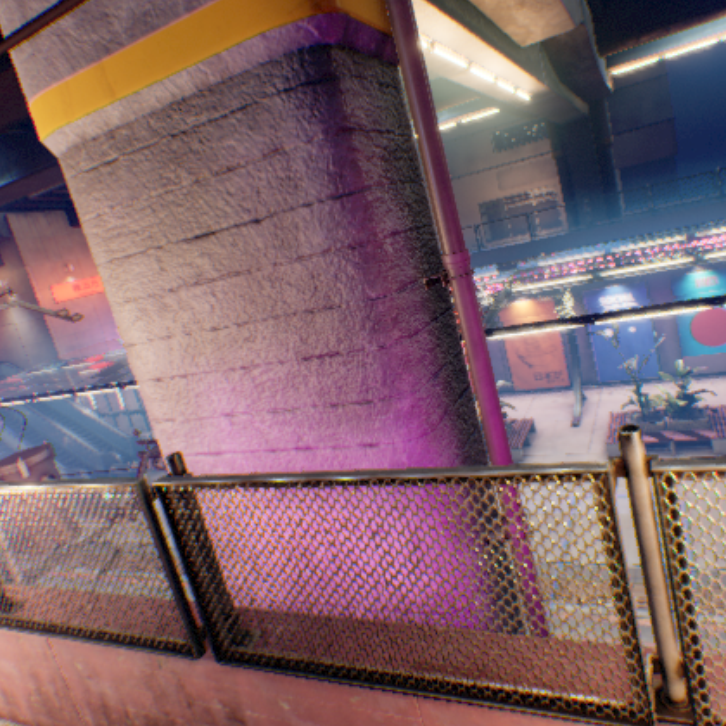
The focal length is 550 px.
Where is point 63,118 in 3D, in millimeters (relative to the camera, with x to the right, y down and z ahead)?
(-2567, -2130, 4884)

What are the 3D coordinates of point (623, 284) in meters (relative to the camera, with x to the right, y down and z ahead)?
(11.15, -3.42, 22.62)

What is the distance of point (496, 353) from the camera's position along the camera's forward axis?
26416 millimetres

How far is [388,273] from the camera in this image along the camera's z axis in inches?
165

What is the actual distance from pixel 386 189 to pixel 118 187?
94.7 inches

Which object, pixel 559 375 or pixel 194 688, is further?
pixel 559 375

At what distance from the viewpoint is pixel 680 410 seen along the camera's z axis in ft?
58.2

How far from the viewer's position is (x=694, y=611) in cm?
202

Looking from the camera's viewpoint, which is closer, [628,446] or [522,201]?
[628,446]

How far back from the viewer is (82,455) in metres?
32.6

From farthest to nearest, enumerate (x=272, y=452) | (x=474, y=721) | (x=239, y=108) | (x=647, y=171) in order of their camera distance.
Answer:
(x=647, y=171)
(x=272, y=452)
(x=239, y=108)
(x=474, y=721)

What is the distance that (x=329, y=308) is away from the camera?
14.2 feet

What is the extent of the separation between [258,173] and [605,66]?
2653 centimetres

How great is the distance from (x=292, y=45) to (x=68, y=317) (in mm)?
8530

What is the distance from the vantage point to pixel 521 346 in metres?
25.6

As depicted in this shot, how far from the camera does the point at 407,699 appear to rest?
9.54ft

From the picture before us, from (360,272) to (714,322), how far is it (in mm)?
22591

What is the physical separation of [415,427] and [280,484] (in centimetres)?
184

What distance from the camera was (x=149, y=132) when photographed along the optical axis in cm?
458

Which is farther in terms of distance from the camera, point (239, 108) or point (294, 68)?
point (239, 108)

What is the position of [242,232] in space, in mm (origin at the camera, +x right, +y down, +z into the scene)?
(-949, -1064, 4478)

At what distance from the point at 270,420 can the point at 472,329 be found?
1949 millimetres

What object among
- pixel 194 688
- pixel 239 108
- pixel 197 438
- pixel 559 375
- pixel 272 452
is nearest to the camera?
pixel 194 688
